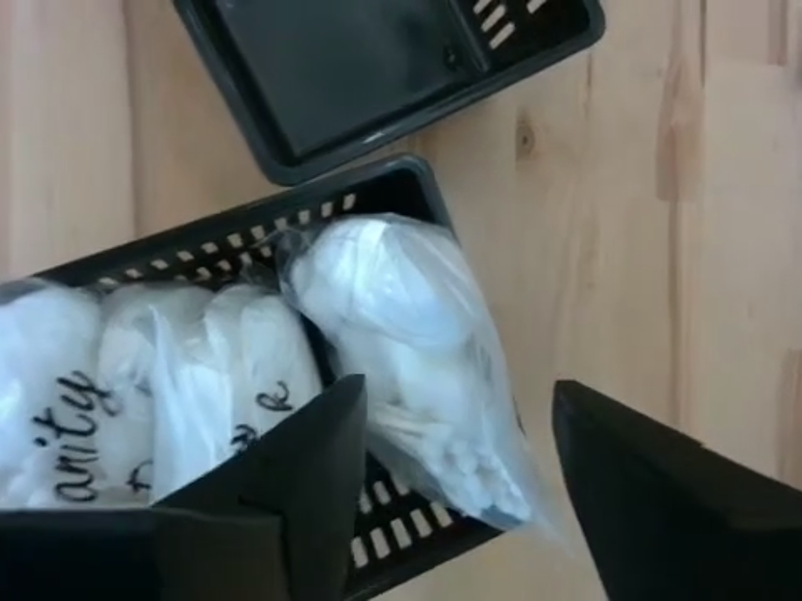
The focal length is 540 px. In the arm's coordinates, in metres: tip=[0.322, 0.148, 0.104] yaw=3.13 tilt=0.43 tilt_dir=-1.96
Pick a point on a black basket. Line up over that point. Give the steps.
Black basket: at (191, 251)
Spot straight below the gripper: (438, 389)
Gap right in the picture: about -0.062 m
Gap up in the picture: about 0.035 m
Picture right, in the arm's axes = (cos(yaw), sin(yaw)) = (cos(3.13), sin(3.13)) = (-1.000, 0.012)
Picture up, in the arm's axes = (-sin(yaw), cos(yaw)) = (-0.012, -1.000)
Move = gap right * picture right + gap up * picture up = -0.062 * (-1.000, 0.012) + 0.035 * (-0.012, -1.000) = (0.062, -0.036) m
Goal = tip + move = (0.322, 0.148) + (0.062, -0.036) = (0.384, 0.112) m
Length of the move = sqrt(0.062^2 + (-0.036)^2) = 0.072 m
Already lined up (within 0.02 m)? 0.072 >= 0.02, so no
